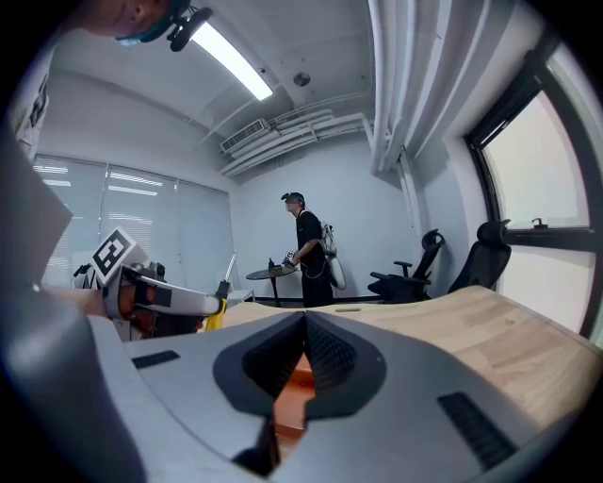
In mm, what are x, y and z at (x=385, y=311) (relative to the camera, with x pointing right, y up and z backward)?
(344, -298, -514)

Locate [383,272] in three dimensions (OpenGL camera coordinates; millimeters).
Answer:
(1157, -454, -1880)

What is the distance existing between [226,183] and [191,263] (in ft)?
5.533

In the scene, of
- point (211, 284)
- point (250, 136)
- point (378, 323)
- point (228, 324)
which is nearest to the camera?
point (378, 323)

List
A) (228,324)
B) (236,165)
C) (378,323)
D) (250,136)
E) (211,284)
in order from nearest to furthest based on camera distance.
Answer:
1. (378,323)
2. (228,324)
3. (250,136)
4. (211,284)
5. (236,165)

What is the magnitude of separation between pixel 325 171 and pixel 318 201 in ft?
1.715

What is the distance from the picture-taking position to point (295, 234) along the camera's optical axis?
2331 mm

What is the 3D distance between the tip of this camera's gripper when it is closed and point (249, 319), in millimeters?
678

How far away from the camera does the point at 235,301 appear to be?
2162mm

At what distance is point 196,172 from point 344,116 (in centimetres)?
251.3

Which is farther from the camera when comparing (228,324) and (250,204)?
(250,204)

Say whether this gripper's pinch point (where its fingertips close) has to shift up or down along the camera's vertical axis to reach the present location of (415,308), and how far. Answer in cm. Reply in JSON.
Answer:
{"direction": "down", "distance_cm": 22.9}

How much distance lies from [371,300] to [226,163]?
370.2 centimetres

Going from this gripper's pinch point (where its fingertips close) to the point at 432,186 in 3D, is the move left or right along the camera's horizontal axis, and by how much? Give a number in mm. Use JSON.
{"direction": "right", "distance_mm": 1377}

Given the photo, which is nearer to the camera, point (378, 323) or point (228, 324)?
point (378, 323)

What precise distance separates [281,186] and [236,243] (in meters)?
1.419

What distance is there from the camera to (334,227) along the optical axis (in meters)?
2.123

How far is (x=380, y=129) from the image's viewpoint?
998 mm

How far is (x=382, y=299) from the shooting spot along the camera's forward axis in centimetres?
187.0

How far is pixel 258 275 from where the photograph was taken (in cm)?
197.1

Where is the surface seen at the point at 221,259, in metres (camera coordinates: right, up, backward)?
(-1.486, -0.346, -2.358)

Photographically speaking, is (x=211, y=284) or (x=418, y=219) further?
(x=211, y=284)

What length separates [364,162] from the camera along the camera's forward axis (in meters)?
1.962

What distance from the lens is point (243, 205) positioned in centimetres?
268.5

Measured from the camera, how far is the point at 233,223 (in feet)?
8.845

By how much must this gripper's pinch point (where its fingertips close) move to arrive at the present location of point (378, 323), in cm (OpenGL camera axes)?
(28.4, -25.3, -34.6)

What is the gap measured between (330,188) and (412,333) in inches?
83.81
